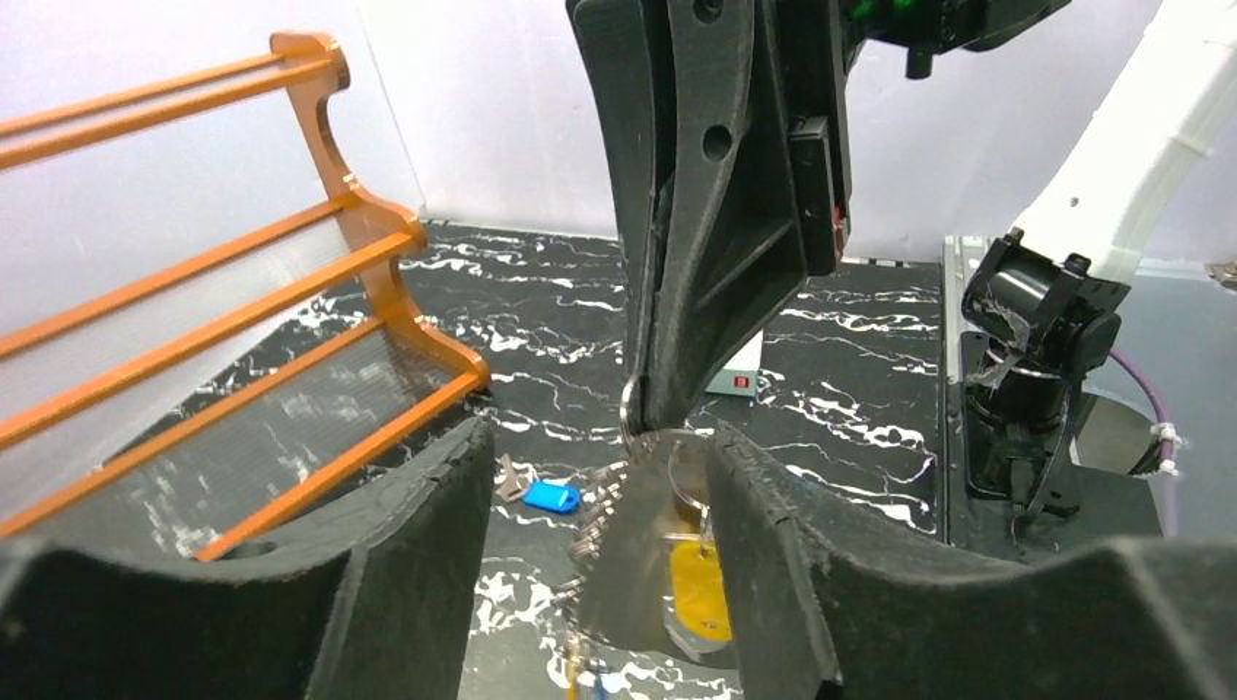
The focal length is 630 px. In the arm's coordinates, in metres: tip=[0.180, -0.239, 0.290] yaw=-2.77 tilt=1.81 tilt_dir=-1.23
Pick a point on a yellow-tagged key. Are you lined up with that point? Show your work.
Yellow-tagged key: pixel (698, 575)
Where the gripper would land if lowered straight down: (613, 543)
Offset right in the image ≈ 0.023 m
Offset up in the image ≈ -0.007 m
Image right, in the arm's axes = (cos(yaw), sin(yaw)) = (cos(-2.77), sin(-2.77)) = (-0.932, -0.363)
Image up, in the arm's axes = (-sin(yaw), cos(yaw)) = (0.363, -0.932)
Move = offset right * image right + offset up * image up = 0.023 * (-0.932, -0.363) + (-0.007) * (0.363, -0.932) = (-0.024, -0.002) m
New position = tip + move = (0.180, -0.239) + (-0.024, -0.002) = (0.156, -0.241) m
Length of the move = sqrt((-0.024)^2 + (-0.002)^2) = 0.024 m
Lined up (within 0.02 m)? 0.024 >= 0.02, so no
